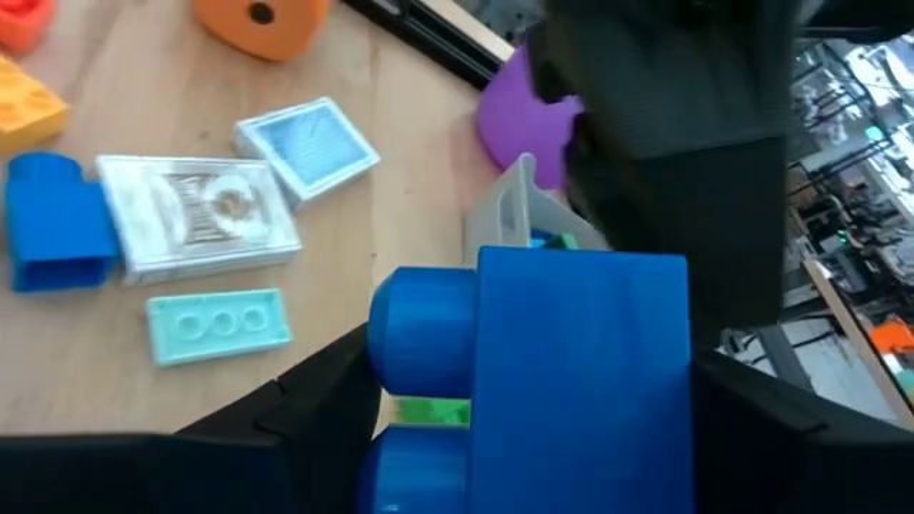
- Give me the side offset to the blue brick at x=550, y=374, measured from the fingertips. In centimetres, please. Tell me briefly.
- 0.5 centimeters to the right.
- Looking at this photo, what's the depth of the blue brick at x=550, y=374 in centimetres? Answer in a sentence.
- The blue brick at x=550, y=374 sits about 8.1 centimeters away.
